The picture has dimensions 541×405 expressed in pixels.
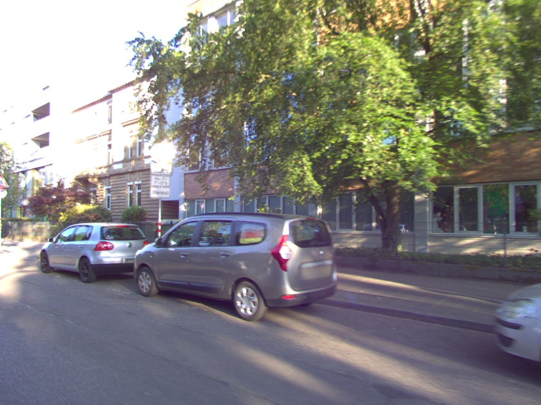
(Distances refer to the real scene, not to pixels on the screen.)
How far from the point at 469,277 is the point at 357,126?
189 inches

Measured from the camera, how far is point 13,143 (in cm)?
4159

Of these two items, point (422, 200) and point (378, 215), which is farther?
point (422, 200)

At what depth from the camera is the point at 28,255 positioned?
16.6 meters

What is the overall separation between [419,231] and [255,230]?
10.1 metres

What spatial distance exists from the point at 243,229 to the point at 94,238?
4876 millimetres

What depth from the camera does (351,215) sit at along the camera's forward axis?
52.9 feet

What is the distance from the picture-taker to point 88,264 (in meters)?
8.89

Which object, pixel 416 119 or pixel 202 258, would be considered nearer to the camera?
pixel 202 258

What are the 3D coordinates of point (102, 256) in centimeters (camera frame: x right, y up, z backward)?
(-402, -127, -886)

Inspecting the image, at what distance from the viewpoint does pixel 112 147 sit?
30.6 meters

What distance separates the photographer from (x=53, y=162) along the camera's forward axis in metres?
35.0

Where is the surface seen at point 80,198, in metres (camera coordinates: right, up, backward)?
(-13.96, 0.33, -27.21)

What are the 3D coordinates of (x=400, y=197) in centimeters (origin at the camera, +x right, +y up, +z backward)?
(387, 14, -1162)

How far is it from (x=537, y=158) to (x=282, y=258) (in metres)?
10.8

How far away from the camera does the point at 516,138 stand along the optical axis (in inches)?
421

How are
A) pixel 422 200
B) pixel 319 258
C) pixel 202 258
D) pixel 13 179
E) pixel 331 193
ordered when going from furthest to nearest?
1. pixel 13 179
2. pixel 422 200
3. pixel 331 193
4. pixel 202 258
5. pixel 319 258

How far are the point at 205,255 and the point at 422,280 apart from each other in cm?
583

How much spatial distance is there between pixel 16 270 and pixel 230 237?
885cm

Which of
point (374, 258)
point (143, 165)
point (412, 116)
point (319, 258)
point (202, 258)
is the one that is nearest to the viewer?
point (319, 258)

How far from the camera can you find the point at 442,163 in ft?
30.1

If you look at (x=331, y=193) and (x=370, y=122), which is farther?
(x=331, y=193)

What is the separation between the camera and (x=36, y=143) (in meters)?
39.2
